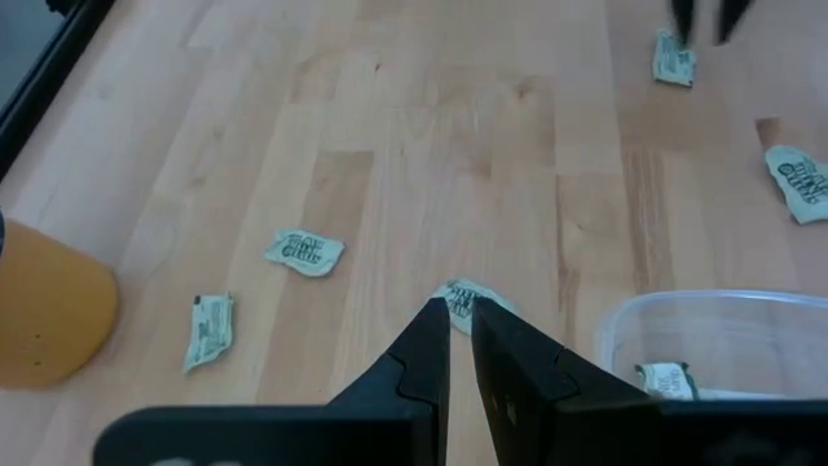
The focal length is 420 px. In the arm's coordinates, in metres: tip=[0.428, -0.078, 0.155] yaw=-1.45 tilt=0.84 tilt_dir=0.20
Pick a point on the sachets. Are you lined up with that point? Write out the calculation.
Sachets: pixel (304, 253)
Where the gripper would land if lowered straight down: (460, 394)
Error right in the image ≈ -0.109 m
Error up in the image ≈ 0.100 m
Image right, in the arm's axes = (cos(yaw), sin(yaw)) = (cos(-1.45), sin(-1.45)) = (0.121, -0.993)
Image up, in the arm's axes = (-sin(yaw), cos(yaw)) = (0.993, 0.121)
Move = error right × image right + error up × image up = -0.109 × (0.121, -0.993) + 0.100 × (0.993, 0.121) = (0.086, 0.120) m
New position = tip + move = (0.428, -0.078) + (0.086, 0.120) = (0.514, 0.042) m
Distance to move = √(0.086² + 0.120²) = 0.148 m
Lined up (within 0.02 m)? 0.148 ≥ 0.02, so no
